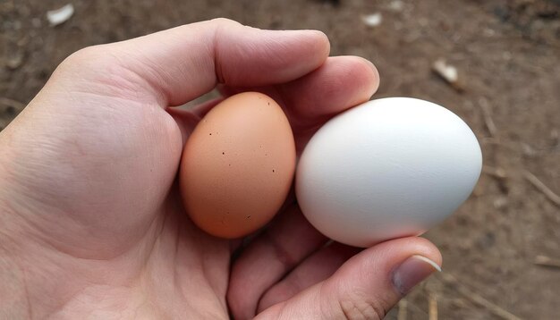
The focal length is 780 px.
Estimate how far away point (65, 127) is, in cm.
23.3
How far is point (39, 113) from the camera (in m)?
0.236
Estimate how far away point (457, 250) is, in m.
0.353
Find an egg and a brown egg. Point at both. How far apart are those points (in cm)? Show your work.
Egg: pixel (387, 171), depth ≈ 23.6 cm
Brown egg: pixel (237, 165), depth ≈ 24.0 cm
Offset in the image plane ≈ 4.5 cm
Depth offset = 24.0 − 23.6 = 0.4 cm
Distance = √(offset in the image plane² + depth offset²) = √(4.5² + 0.4²) = 4.5 cm
